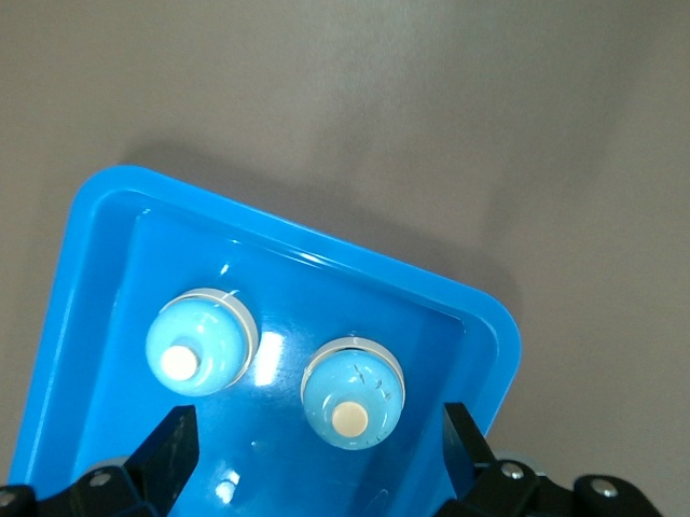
Give the depth of the spot at 268,57 relative to the camera. (Unit: metres) -> 0.240 meters
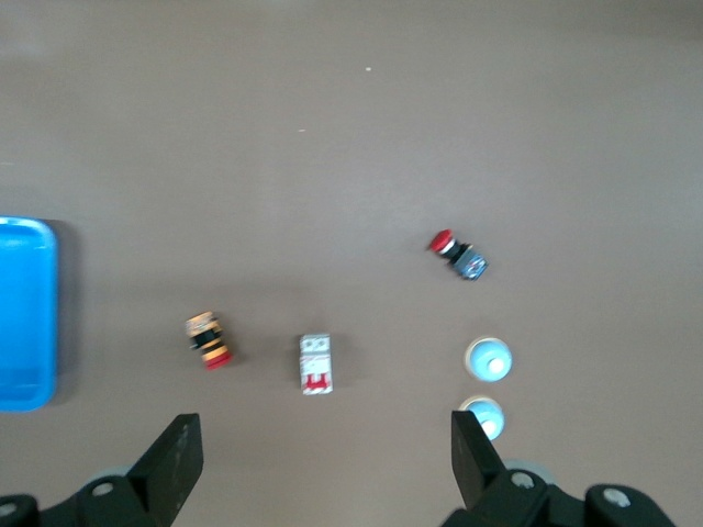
Give the depth of the spot at 245,189 relative to the camera. (Unit: metres) -> 0.599 meters
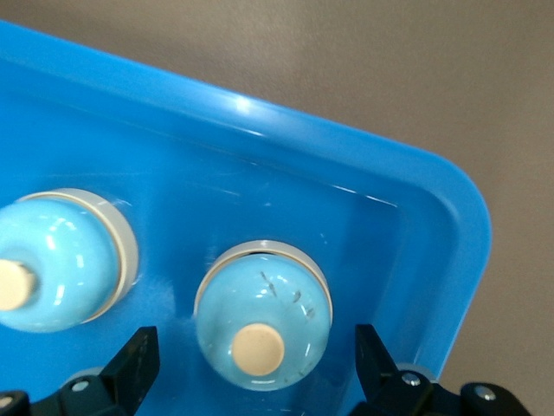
Give the depth of the spot at 178,171 relative to the camera. (Unit: metres) -> 0.158 meters
